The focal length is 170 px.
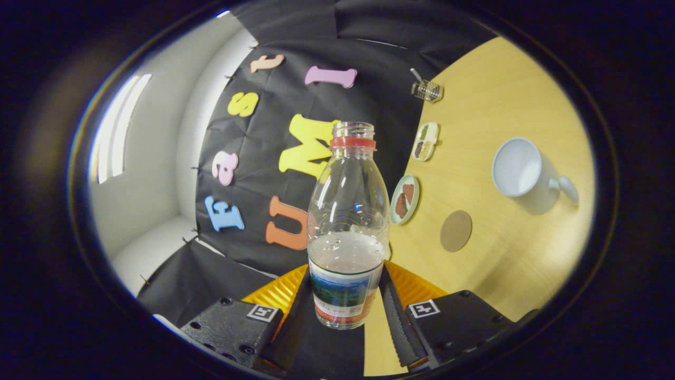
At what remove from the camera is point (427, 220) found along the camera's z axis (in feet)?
1.497

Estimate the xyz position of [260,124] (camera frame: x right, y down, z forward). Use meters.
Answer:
(-0.493, -0.500, 0.874)

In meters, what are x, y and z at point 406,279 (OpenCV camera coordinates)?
(0.045, 0.066, 0.102)

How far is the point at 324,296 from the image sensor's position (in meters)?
0.105

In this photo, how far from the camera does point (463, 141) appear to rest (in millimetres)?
364

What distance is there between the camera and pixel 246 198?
37.62 inches

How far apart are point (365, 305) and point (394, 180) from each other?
2.397 feet

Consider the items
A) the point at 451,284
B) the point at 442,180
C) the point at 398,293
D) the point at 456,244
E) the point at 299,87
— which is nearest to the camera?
the point at 398,293

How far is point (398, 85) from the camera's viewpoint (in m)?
0.704

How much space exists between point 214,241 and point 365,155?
4.630ft

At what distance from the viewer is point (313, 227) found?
0.104m

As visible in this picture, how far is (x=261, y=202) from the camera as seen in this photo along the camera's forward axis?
935mm

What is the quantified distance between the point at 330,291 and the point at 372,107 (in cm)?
87.8

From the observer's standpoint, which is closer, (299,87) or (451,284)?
(451,284)

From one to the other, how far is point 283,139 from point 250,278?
0.973 metres

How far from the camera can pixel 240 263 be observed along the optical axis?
963 millimetres

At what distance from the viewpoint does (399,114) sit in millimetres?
733

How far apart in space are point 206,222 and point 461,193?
1.562 m

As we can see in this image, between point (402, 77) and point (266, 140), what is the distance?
88.1cm

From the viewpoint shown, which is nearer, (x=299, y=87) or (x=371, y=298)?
(x=371, y=298)

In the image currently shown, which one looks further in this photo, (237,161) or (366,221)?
(237,161)

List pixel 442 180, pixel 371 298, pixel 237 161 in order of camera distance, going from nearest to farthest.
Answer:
pixel 371 298, pixel 442 180, pixel 237 161

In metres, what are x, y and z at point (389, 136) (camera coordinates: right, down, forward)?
(0.222, -0.328, 0.756)
